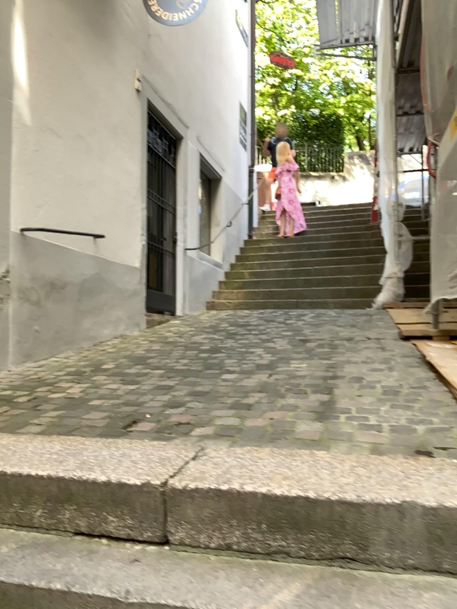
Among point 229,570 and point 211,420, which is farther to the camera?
point 211,420

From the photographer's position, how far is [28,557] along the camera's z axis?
1.42 metres

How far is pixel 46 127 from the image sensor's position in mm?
3787

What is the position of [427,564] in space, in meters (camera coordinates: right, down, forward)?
(0.46, 0.61, 1.29)

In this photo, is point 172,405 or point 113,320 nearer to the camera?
point 172,405

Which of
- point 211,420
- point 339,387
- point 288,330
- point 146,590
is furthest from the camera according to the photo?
point 288,330

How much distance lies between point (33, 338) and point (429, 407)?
255 cm

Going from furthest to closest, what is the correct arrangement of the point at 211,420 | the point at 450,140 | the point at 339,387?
the point at 450,140
the point at 339,387
the point at 211,420

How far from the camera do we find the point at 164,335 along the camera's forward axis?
4.62 meters

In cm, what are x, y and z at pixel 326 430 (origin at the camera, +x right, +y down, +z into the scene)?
(34, 43, 190)

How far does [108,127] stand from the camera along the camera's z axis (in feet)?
15.1

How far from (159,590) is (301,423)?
2.98ft

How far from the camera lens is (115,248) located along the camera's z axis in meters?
4.72

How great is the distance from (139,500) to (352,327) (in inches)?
131

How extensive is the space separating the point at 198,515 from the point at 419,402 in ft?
3.82

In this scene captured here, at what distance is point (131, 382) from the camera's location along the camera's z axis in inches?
114

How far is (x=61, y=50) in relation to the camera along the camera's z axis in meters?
4.01

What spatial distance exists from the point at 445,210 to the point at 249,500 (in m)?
2.70

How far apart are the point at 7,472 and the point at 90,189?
3.07 metres

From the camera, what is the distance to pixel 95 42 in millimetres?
4456

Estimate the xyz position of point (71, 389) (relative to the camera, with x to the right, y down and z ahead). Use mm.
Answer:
(-774, 423, 2739)

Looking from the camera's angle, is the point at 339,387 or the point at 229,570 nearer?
the point at 229,570

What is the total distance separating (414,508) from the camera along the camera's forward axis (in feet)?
4.21
